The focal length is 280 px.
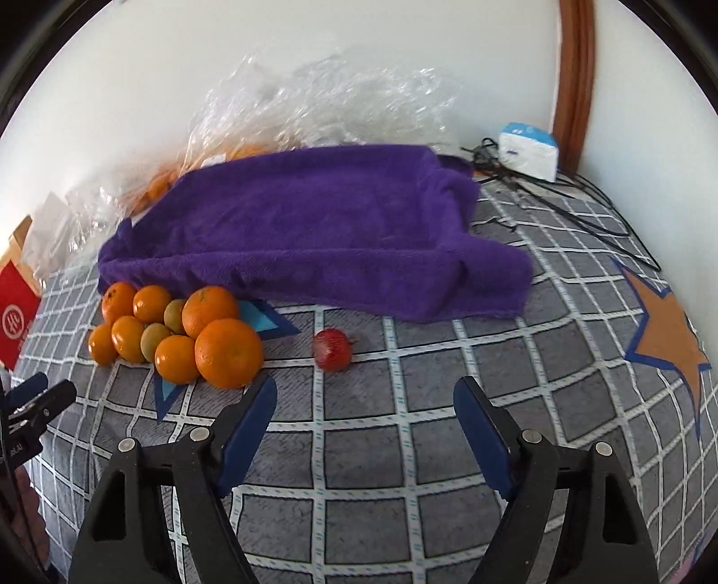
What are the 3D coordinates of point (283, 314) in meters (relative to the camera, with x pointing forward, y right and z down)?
(0.179, -0.054, 0.005)

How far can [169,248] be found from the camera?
23.4cm

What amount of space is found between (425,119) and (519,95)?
0.773ft

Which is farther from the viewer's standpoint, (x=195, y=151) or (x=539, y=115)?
(x=539, y=115)

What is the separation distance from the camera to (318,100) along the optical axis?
327 millimetres

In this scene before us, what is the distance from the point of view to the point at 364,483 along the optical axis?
110 millimetres

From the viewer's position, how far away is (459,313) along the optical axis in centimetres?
16.5

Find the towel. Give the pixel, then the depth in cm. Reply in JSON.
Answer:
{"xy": [314, 229], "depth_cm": 22.9}

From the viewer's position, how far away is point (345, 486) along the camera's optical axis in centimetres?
10.9

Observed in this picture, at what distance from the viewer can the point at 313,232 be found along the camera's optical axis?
0.226 meters

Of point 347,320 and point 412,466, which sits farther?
point 347,320

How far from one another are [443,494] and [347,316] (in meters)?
0.118

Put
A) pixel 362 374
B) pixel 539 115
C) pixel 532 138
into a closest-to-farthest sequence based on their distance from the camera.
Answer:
pixel 362 374, pixel 532 138, pixel 539 115

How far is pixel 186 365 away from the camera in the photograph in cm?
13.7

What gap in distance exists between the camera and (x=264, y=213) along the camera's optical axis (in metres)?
0.259

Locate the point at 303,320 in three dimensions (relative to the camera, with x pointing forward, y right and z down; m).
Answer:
(0.175, -0.039, 0.009)

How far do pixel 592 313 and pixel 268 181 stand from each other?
1.190 ft

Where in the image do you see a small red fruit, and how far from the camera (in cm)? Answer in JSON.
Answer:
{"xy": [332, 349], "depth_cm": 14.4}

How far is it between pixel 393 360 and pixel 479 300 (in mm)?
65
